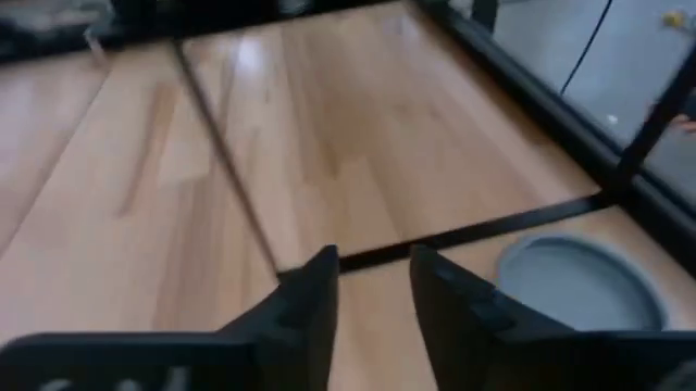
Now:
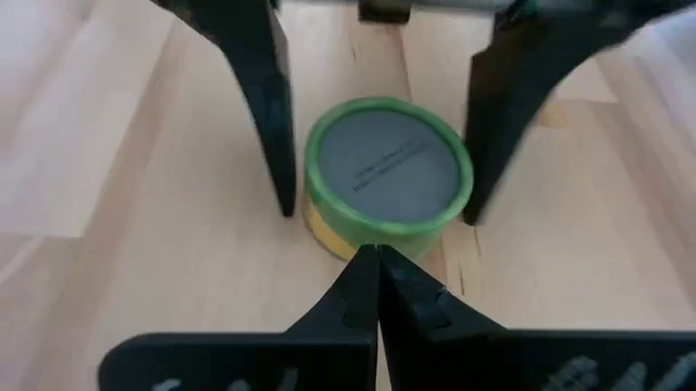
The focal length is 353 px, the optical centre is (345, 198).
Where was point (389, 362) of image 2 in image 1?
on the gripper
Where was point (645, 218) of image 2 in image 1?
[161, 283]
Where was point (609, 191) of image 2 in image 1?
[145, 267]
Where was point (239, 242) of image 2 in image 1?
out of view
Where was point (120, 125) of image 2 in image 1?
out of view
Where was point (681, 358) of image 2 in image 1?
on the gripper
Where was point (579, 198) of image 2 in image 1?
[113, 280]
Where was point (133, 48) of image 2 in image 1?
out of view
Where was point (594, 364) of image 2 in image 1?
on the gripper
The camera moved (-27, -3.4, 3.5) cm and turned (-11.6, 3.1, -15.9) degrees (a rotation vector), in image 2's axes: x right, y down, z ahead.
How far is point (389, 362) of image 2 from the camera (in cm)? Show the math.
In image 1: it moves with the camera, so can't triangulate
Estimated depth ≈ 8.7 cm
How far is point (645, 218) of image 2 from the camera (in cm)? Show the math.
In image 1: (161, 283)
Lens distortion: small
Corrected for the turn = (161, 283) rotated by (11.6, -3.1, 15.9) degrees = (132, 156)
Shift in x = 132 - 645 = -513 px
Pixels from centre = 132 - 345 = -213 px
Depth = (focal length × move right - pixels from centre × move ahead) / shift = (353 × (-27) - (-213) × 3.5) / (-513) = (-9531 - (-745.5)) / (-513) = -8785.5 / (-513) = 17.1 cm
